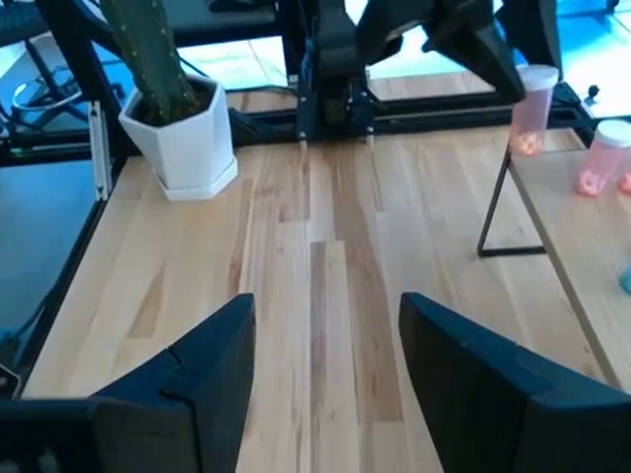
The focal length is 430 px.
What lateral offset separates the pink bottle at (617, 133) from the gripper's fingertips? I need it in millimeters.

About 235 mm right, I think.

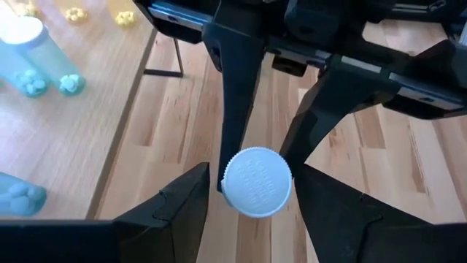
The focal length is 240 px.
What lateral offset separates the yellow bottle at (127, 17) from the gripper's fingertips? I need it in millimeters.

About 124 mm left, I think.

